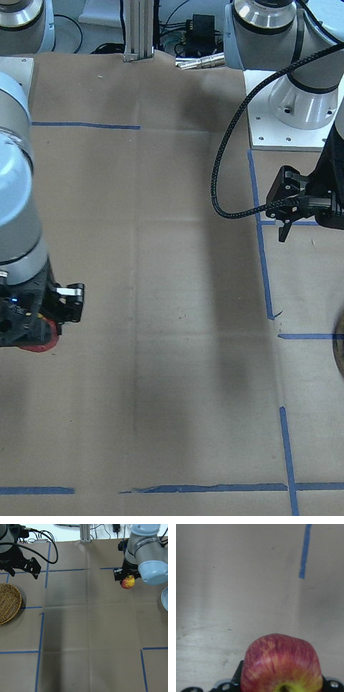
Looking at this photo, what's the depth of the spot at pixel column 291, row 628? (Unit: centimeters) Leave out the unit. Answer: 29.9
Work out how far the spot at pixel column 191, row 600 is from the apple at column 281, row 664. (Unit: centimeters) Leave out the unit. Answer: 23.7
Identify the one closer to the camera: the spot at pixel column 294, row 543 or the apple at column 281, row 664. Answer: apple at column 281, row 664
